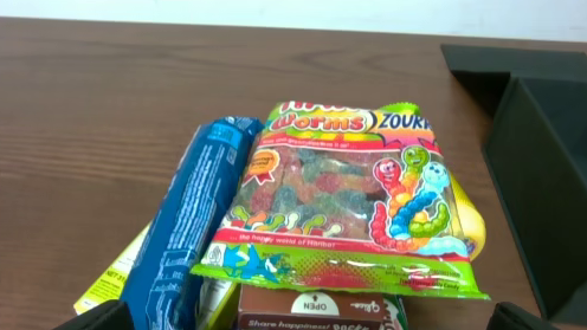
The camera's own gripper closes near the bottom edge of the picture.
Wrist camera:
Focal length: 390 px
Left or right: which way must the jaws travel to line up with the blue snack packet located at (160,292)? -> For the blue snack packet located at (160,292), it's left.
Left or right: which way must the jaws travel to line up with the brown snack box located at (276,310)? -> For the brown snack box located at (276,310), it's left.
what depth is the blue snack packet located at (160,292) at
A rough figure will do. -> About 18 centimetres.
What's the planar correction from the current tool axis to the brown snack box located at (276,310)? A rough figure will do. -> The sideways and vertical offset from the gripper's axis to the brown snack box located at (276,310) is 1 centimetre left and 7 centimetres down.
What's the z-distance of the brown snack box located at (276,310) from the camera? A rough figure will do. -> Somewhere near 19 centimetres.
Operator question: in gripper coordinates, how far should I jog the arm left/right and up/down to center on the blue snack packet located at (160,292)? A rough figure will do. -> To center the blue snack packet located at (160,292) on the tool axis, the gripper moves 7 centimetres left and 5 centimetres down.
